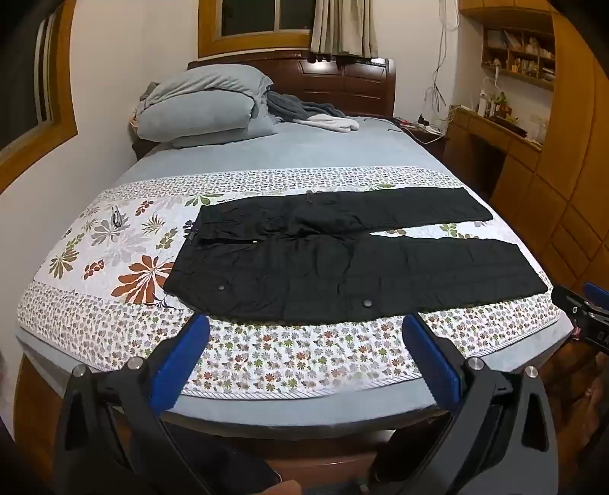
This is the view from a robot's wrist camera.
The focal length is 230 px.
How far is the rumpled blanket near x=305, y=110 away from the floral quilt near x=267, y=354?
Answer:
153.7cm
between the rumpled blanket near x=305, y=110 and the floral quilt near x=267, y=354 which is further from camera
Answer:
the rumpled blanket
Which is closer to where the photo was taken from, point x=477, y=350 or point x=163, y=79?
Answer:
point x=477, y=350
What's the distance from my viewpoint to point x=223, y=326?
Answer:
37.8cm
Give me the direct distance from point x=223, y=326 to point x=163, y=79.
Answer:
235.3cm
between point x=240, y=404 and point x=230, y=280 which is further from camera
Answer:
point x=230, y=280
